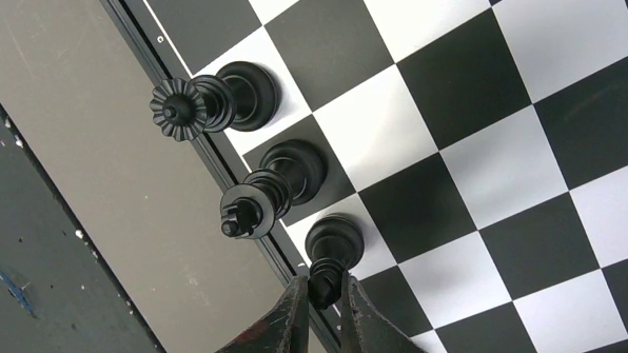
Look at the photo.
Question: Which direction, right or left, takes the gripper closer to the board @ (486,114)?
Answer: right

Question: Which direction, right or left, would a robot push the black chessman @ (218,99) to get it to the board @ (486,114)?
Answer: right

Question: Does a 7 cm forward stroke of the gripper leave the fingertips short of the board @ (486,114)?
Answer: No.

